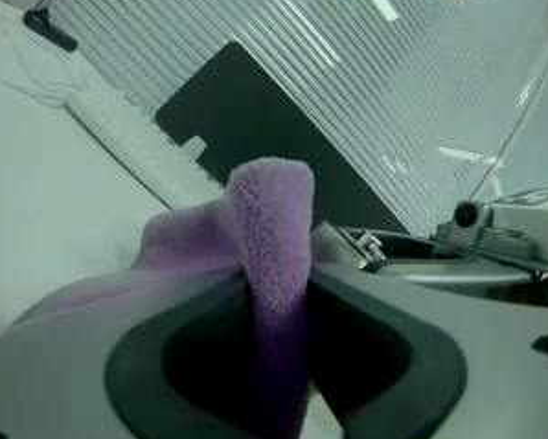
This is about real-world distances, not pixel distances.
direct distance point <15, 146>–point <276, 252>	21.9 centimetres
viewer distance to point <276, 252>	10.2 centimetres
closer to camera (point <15, 146> vs point <423, 22>)	point <15, 146>
